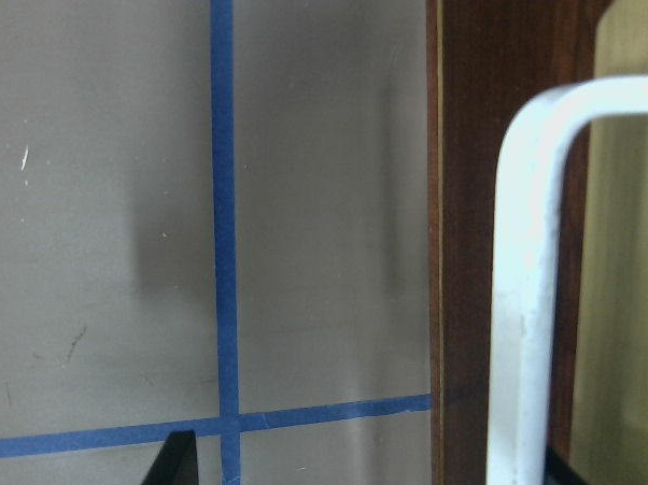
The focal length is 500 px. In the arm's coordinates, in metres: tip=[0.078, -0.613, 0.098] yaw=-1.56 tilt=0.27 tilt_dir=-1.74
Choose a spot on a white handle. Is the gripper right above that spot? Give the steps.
White handle: pixel (518, 323)
Where the gripper would land: (279, 340)
Offset right in the image ≈ 0.038 m
Offset up in the image ≈ 0.044 m
Image right, in the arm's axes = (cos(yaw), sin(yaw)) = (cos(-1.56), sin(-1.56)) = (0.011, -1.000)
Image up, in the arm's axes = (-sin(yaw), cos(yaw)) = (1.000, 0.011)
Move = offset right × image right + offset up × image up = 0.038 × (0.011, -1.000) + 0.044 × (1.000, 0.011) = (0.044, -0.038) m
Goal = tip + move = (0.078, -0.613) + (0.044, -0.038) = (0.122, -0.651) m
Distance to move = √(0.044² + (-0.038)²) = 0.058 m
Lined up (within 0.02 m)? 0.058 ≥ 0.02, so no
